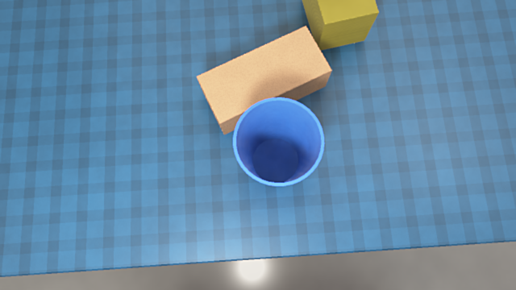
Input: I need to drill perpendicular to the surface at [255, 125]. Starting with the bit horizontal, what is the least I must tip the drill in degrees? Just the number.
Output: 7
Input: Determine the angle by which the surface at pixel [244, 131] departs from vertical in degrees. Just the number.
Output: 7
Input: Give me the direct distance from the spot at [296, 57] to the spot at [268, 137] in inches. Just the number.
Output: 4.0
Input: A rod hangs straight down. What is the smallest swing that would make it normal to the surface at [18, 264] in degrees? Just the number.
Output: 0
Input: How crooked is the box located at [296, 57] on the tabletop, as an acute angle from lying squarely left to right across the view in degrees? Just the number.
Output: 26
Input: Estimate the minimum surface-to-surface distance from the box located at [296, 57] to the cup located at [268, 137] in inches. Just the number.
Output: 0.9
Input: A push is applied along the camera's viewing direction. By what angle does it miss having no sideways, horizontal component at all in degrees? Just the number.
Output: 13
